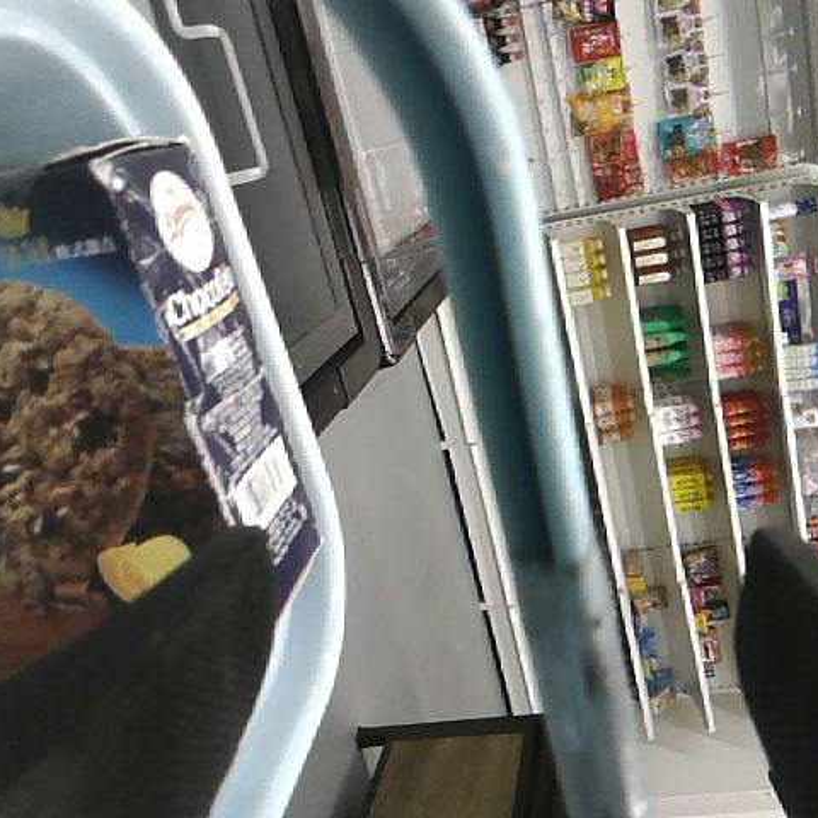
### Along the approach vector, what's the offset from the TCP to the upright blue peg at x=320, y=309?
I don't see an upright blue peg.

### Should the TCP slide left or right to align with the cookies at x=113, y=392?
Left.

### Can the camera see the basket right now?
Yes.

